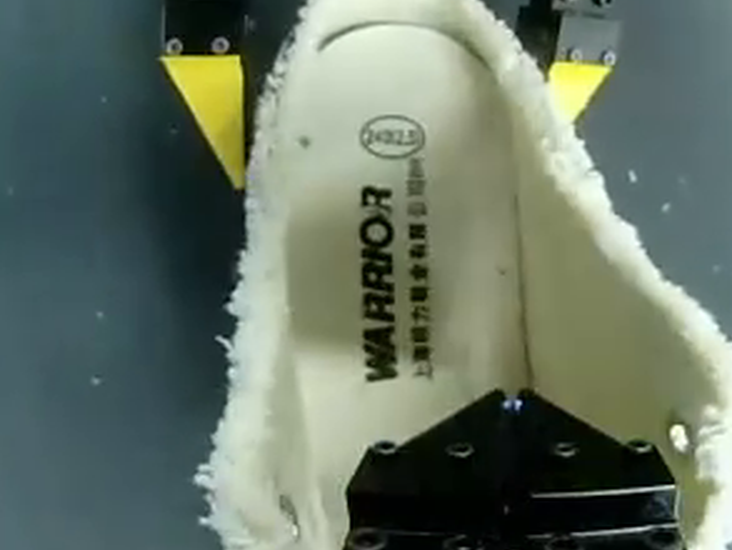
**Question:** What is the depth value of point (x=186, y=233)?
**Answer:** about 6.2 inches

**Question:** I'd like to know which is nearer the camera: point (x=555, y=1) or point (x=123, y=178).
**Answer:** point (x=555, y=1)

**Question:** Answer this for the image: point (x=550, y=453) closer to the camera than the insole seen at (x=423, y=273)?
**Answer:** yes

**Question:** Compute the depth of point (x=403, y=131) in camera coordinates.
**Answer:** about 5.3 inches

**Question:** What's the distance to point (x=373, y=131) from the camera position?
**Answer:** about 5.3 inches

